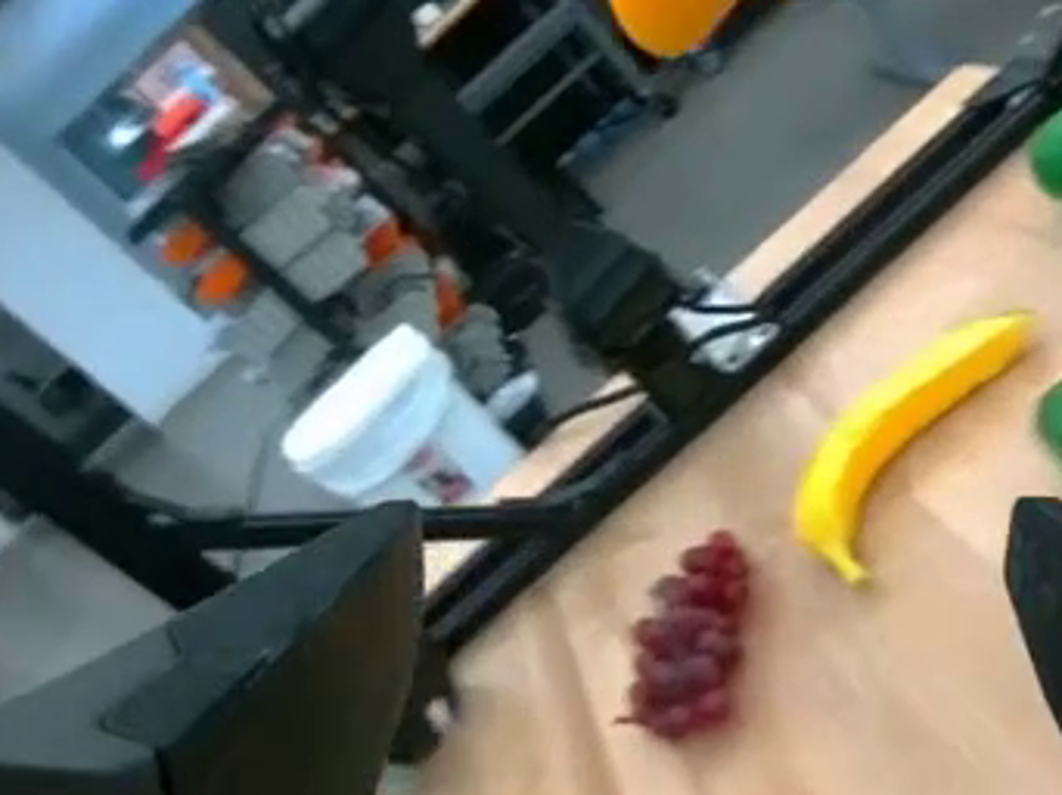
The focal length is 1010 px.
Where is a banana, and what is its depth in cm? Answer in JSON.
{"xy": [979, 346], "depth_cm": 58.2}
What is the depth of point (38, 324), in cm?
493.1
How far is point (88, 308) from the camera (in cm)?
499.4
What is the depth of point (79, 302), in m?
4.968
